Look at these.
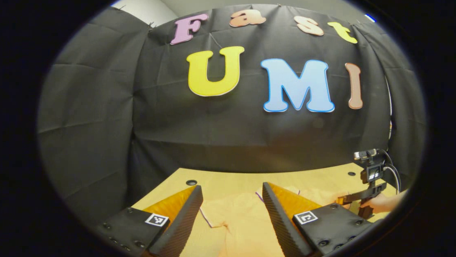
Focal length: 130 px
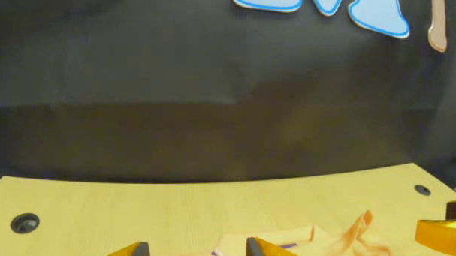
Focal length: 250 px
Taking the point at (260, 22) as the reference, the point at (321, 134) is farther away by 0.095 meters.
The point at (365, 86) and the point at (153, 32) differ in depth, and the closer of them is the point at (153, 32).
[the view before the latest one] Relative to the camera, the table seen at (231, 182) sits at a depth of 0.601 meters.
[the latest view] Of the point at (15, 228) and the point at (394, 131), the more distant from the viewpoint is the point at (394, 131).
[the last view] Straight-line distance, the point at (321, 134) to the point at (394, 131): 0.239 meters.
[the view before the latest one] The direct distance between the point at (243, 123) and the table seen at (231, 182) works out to 0.345 meters.
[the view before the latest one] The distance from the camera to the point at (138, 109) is 0.849 meters.
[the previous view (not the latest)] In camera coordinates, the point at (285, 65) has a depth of 0.596 meters.
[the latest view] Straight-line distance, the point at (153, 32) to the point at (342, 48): 0.341 meters.
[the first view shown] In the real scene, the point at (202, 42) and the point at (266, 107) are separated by 0.674 meters, point to point.
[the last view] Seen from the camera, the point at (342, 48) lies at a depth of 0.397 meters.
